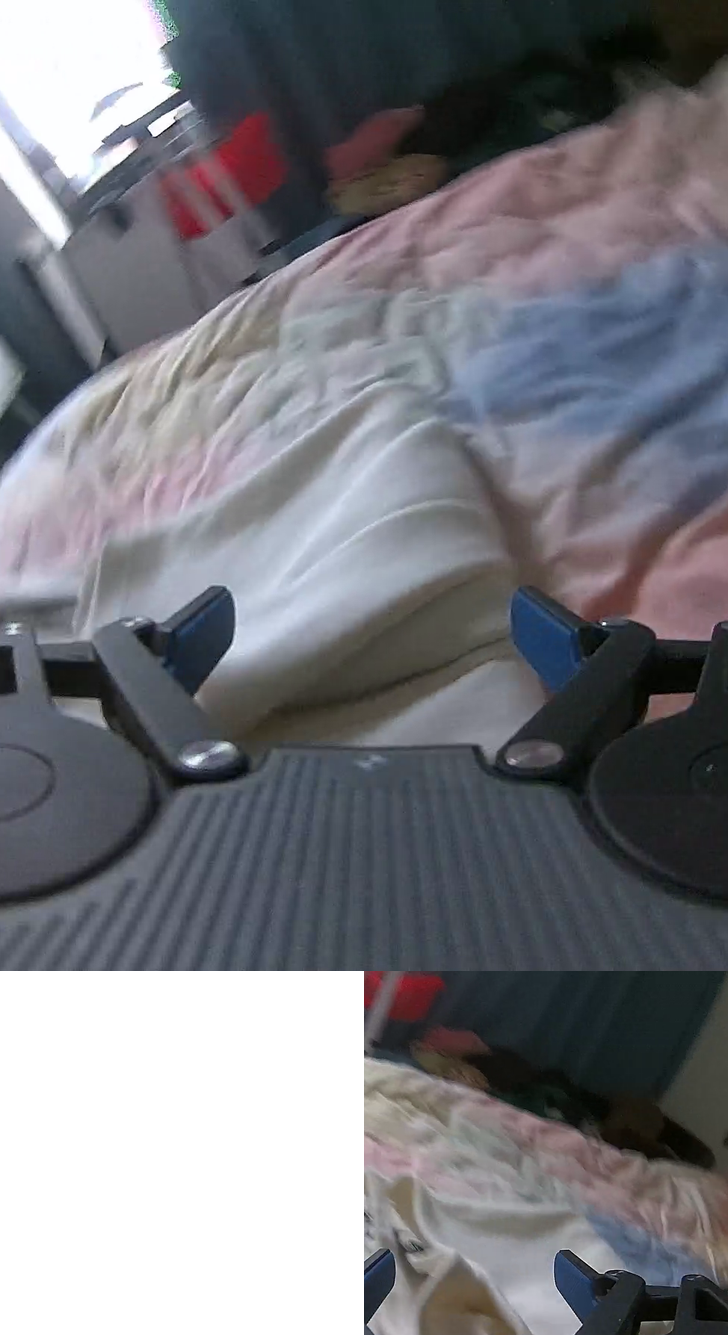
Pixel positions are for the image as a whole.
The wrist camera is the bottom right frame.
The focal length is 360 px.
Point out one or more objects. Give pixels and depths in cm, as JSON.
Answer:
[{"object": "pastel quilt", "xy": [496, 1134], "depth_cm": 58.5}]

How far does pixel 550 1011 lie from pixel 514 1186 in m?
1.50

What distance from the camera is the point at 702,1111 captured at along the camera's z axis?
211.0cm

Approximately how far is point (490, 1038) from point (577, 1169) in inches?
49.07

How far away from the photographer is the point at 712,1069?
6.917ft

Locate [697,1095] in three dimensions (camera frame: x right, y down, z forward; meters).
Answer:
(0.998, -0.373, 2.174)

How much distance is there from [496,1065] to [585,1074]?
721mm

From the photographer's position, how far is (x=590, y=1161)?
0.72m

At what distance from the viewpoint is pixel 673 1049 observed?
2.24 metres

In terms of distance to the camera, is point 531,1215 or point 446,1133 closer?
point 531,1215

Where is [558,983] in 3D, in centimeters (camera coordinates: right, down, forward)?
(9.1, -87.0, 170.6)

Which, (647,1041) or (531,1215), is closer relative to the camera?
(531,1215)

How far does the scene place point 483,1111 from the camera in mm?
633

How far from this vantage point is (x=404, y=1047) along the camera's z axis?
56.67 inches

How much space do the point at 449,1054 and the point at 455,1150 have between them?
41.44 inches

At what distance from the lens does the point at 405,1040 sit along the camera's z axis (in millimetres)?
1472

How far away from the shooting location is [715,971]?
2.07 metres

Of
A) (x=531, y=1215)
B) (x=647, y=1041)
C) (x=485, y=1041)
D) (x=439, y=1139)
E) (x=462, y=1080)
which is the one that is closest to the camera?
(x=531, y=1215)
